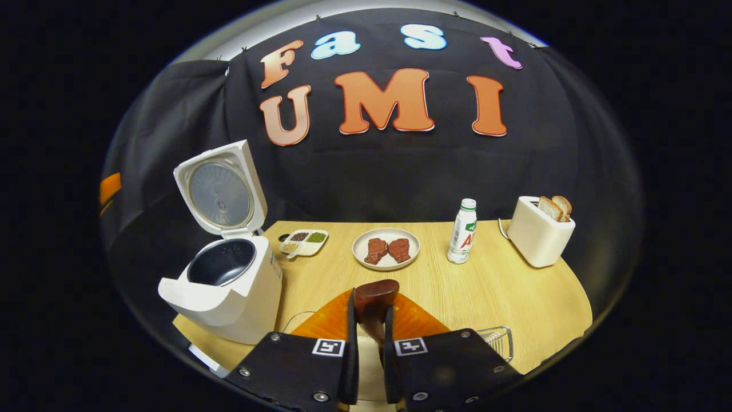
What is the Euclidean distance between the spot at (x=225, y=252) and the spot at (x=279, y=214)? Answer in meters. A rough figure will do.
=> 0.64 m
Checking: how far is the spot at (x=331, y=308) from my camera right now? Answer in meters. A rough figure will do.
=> 0.11 m
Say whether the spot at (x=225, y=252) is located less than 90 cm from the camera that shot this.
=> Yes
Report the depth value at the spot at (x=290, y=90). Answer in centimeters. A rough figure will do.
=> 62 cm
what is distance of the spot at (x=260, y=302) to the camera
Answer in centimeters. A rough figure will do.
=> 26 cm
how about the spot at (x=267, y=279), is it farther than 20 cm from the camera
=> Yes
